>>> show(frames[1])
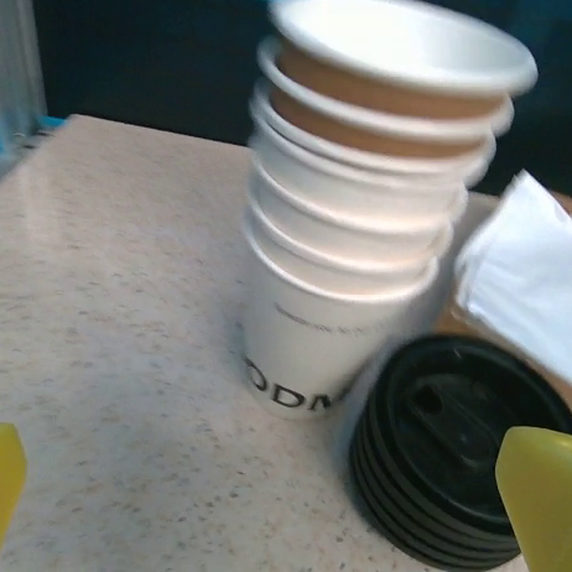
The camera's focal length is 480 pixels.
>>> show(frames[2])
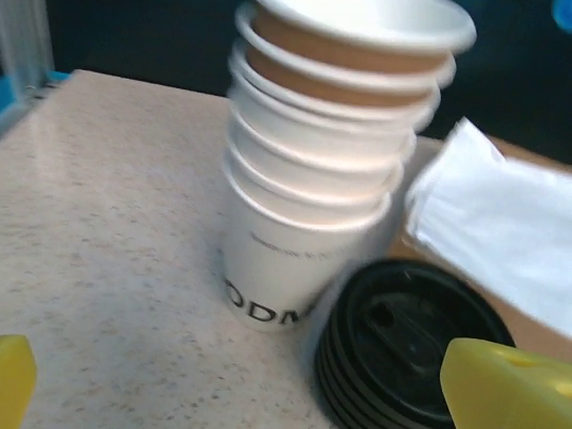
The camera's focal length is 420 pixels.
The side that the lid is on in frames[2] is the right.
